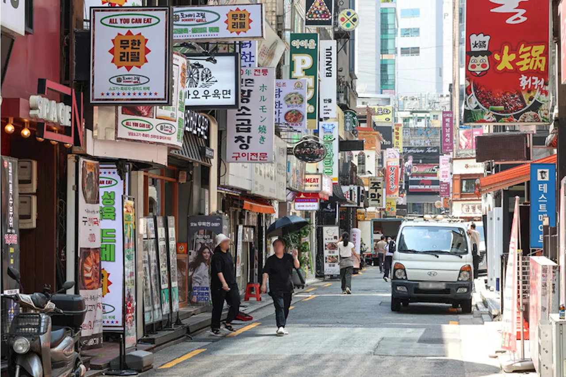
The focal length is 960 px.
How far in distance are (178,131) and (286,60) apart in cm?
1990

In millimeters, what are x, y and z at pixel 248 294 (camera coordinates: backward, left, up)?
(-25062, 894, -2763)

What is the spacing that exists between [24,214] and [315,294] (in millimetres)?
16776

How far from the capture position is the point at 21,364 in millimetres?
8586

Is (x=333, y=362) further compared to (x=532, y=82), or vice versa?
(x=532, y=82)

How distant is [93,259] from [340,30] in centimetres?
4799

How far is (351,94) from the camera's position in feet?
232

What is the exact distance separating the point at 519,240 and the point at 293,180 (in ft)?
79.8

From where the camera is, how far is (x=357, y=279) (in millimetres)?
39719

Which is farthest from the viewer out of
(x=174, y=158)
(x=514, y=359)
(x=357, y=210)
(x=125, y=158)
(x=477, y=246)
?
(x=357, y=210)

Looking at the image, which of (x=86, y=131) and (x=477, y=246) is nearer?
(x=86, y=131)

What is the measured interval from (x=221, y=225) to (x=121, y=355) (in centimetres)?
817

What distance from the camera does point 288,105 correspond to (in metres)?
29.1

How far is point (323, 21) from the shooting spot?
1732 inches

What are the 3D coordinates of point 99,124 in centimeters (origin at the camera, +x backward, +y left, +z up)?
(-1412, 269, 94)

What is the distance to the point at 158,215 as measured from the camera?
19.8 meters

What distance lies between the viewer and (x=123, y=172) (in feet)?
48.8

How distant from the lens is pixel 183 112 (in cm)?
1638

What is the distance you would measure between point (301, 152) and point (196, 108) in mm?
14645

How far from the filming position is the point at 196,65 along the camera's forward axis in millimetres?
19484

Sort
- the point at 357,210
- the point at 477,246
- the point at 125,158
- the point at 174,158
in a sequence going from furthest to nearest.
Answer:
the point at 357,210, the point at 477,246, the point at 174,158, the point at 125,158

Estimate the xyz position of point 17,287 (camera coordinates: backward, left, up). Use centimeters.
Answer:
(-1118, 309, -116)
